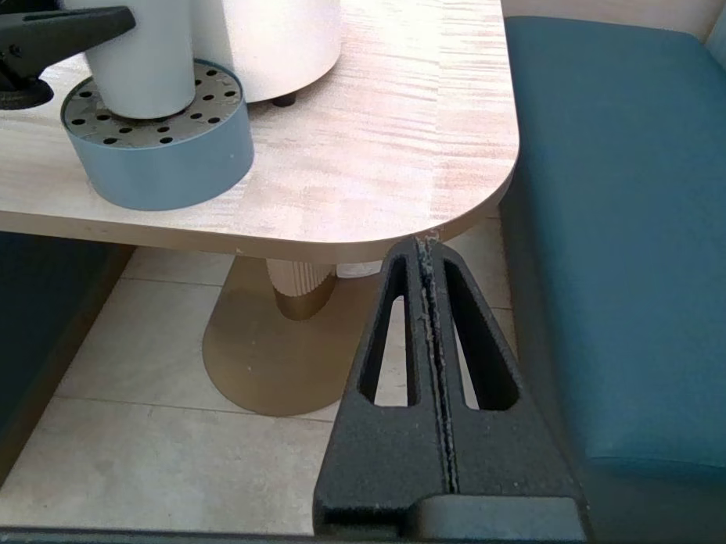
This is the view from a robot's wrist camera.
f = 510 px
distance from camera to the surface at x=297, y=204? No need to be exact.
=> 34 centimeters
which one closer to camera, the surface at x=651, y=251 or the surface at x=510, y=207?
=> the surface at x=651, y=251
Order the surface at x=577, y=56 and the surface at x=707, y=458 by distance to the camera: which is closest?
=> the surface at x=707, y=458
